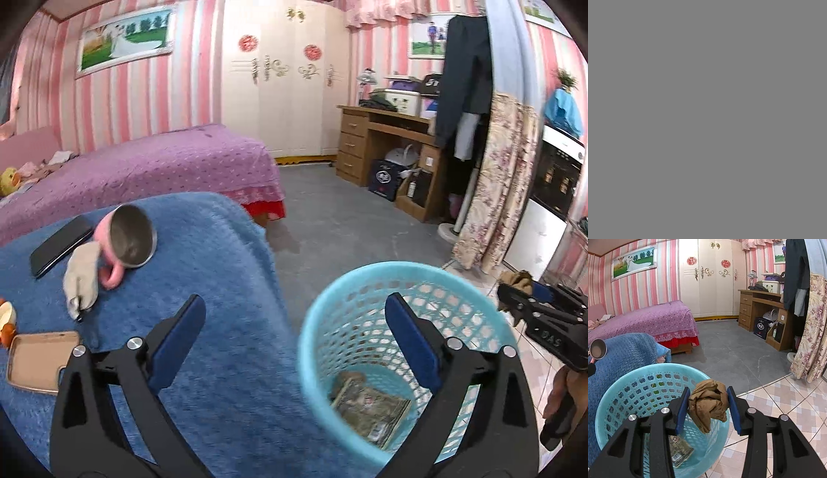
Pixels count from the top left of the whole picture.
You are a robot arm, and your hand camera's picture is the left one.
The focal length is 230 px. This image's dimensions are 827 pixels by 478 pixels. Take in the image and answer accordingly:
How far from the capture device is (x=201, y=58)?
196.8cm

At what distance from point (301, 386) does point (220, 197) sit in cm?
38.0

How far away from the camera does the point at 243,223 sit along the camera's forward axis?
0.417 meters

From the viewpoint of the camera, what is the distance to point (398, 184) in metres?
1.684

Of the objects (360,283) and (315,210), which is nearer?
(360,283)

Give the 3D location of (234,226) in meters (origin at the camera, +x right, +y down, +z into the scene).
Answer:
(-0.100, -0.013, 0.379)

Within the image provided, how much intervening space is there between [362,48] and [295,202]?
223.6 centimetres

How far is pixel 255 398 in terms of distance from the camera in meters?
0.127

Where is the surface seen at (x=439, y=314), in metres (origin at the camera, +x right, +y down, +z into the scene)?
(0.206, 0.114, 0.260)

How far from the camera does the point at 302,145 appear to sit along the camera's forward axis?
8.320 feet

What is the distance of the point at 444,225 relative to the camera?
1387 mm

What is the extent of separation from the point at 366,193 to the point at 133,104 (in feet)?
9.233

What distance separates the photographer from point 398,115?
1.446m

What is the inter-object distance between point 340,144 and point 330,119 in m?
0.620

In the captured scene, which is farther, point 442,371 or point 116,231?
point 116,231

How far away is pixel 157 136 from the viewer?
1.564m

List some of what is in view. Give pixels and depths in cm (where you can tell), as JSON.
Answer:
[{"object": "round light-blue plastic lattice basket", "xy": [367, 283], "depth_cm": 26.3}, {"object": "black tablet", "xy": [59, 245]}, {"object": "flat printed paper packet", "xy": [372, 406], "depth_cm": 27.0}, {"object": "tan phone case", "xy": [37, 362]}, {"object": "grey cloth", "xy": [81, 280]}, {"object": "blue knitted blanket-covered table", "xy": [221, 257], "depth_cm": 26.3}]

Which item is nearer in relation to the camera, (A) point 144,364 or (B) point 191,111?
(A) point 144,364
